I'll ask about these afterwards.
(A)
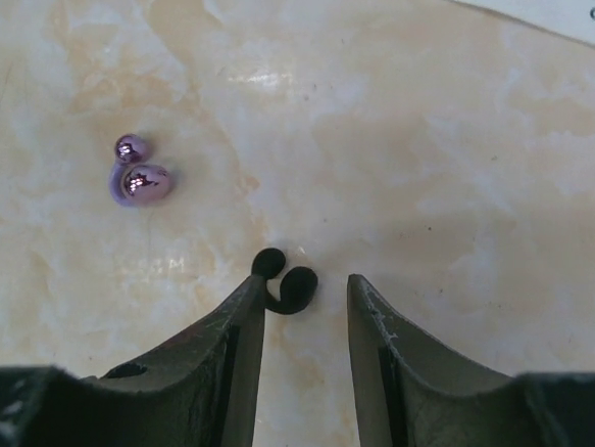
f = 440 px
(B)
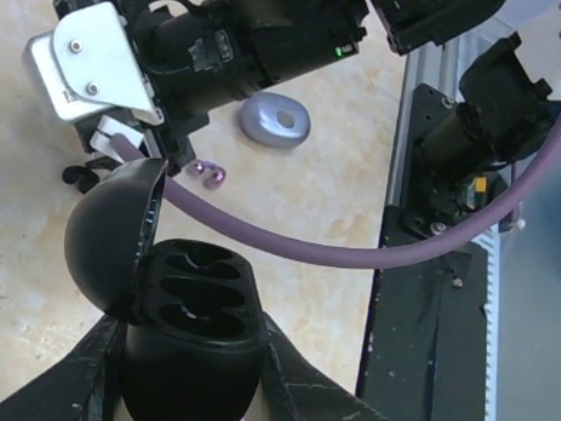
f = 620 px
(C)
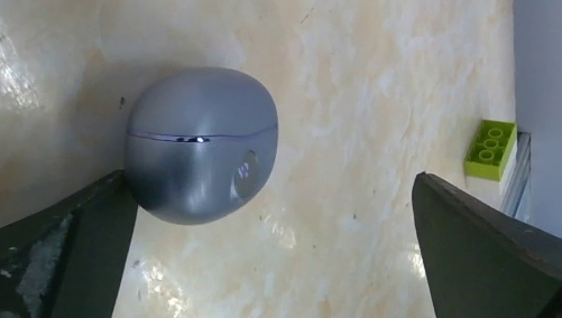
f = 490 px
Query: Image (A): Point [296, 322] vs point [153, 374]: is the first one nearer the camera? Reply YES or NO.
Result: NO
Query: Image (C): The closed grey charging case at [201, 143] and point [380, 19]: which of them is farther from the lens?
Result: I'd go with point [380, 19].
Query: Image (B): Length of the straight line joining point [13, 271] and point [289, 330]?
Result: Around 0.206m.
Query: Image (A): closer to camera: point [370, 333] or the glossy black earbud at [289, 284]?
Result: Pretty sure it's point [370, 333].
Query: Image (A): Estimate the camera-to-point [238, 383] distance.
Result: Somewhere near 0.090m.
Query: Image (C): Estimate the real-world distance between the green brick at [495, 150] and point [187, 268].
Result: ~0.375m
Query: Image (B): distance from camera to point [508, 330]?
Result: It's 0.591m away.
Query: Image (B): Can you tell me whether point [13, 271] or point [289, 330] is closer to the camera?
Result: Point [13, 271] is nearer.
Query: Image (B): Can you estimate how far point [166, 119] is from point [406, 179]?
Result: Somewhere around 0.330m.
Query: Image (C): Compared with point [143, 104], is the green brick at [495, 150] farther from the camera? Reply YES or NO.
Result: YES
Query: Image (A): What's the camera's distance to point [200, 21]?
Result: Looks like 0.191m.
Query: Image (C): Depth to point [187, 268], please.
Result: Roughly 0.185m.
